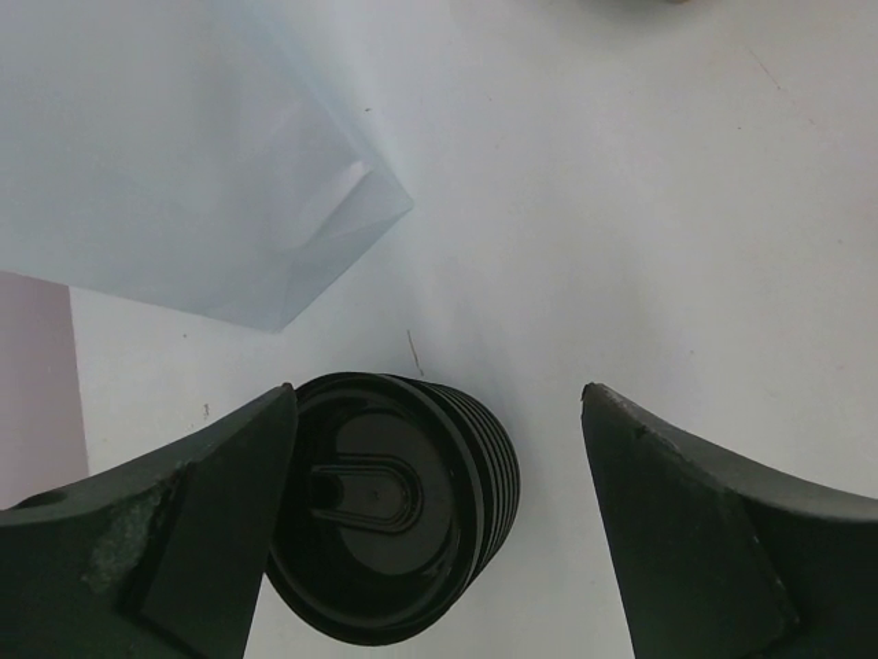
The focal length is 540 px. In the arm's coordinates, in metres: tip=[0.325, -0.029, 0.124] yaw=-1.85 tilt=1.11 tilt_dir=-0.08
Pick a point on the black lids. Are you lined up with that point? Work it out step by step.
Black lids: pixel (390, 523)
Spot straight below the gripper: (526, 412)
Error right in the image ≈ -0.035 m
Error up in the image ≈ -0.041 m
Image right, in the arm's axes = (cos(yaw), sin(yaw)) = (cos(-1.85), sin(-1.85)) = (-0.276, -0.961)
Image up, in the arm's axes = (-sin(yaw), cos(yaw)) = (0.961, -0.276)
Move = error right * image right + error up * image up = -0.035 * (-0.276, -0.961) + (-0.041) * (0.961, -0.276) = (-0.030, 0.045) m
Goal = tip + move = (0.325, -0.029) + (-0.030, 0.045) = (0.295, 0.016) m
Distance to move = sqrt((-0.030)^2 + 0.045^2) = 0.054 m
Lined up (within 0.02 m)? 0.054 >= 0.02, so no
